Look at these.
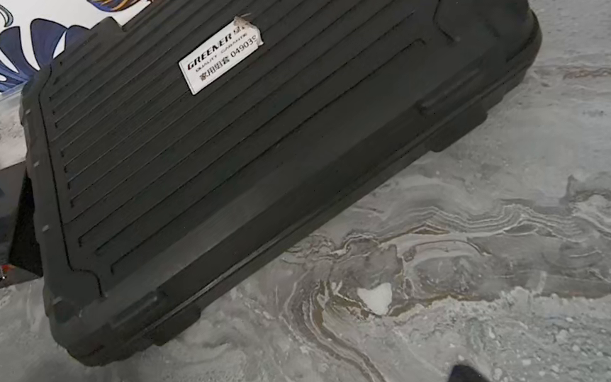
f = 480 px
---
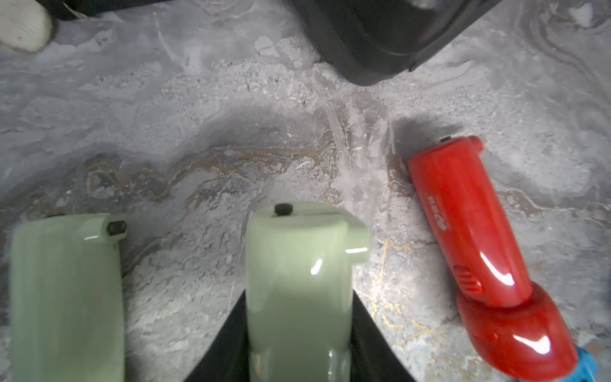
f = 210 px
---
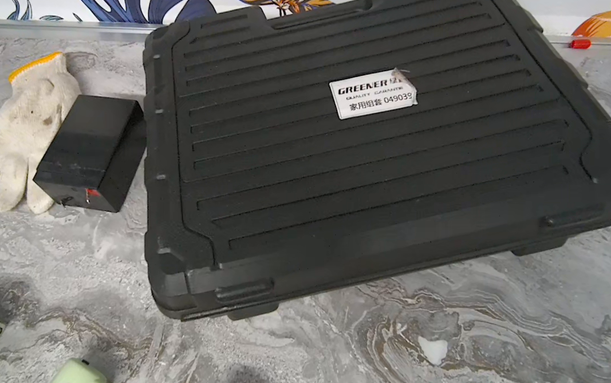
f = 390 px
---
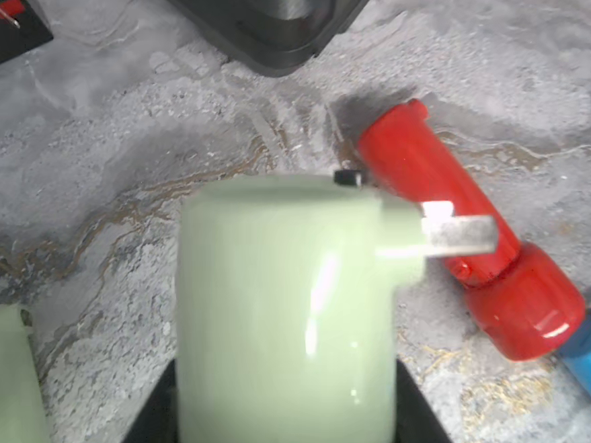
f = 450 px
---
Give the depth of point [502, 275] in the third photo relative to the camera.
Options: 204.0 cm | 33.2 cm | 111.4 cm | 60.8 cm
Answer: 33.2 cm
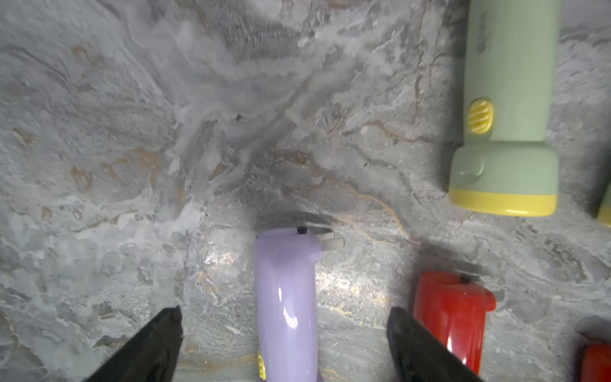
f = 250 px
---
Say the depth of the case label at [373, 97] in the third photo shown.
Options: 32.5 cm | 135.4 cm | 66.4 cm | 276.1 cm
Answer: 32.5 cm
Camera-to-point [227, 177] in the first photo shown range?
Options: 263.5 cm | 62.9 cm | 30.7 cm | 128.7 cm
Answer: 30.7 cm
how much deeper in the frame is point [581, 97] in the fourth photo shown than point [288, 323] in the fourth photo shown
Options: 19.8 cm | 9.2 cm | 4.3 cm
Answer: 19.8 cm
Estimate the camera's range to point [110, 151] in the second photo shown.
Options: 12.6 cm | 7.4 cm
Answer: 12.6 cm
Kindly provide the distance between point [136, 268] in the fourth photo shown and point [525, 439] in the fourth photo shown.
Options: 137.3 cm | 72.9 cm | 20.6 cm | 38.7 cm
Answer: 20.6 cm
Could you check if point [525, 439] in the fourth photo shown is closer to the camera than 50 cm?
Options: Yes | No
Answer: Yes
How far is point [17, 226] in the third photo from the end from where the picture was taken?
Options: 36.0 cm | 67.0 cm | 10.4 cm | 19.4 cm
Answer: 36.0 cm
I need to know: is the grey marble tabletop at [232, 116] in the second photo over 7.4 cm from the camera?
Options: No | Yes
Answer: Yes
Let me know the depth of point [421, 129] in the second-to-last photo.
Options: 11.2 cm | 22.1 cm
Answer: 22.1 cm
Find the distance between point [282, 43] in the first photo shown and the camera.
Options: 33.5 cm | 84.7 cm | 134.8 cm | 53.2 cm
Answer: 33.5 cm
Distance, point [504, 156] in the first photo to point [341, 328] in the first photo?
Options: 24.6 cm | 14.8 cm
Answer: 14.8 cm
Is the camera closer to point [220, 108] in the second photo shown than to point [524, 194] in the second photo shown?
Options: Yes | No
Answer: Yes
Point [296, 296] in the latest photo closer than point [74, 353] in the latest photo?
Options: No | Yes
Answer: Yes
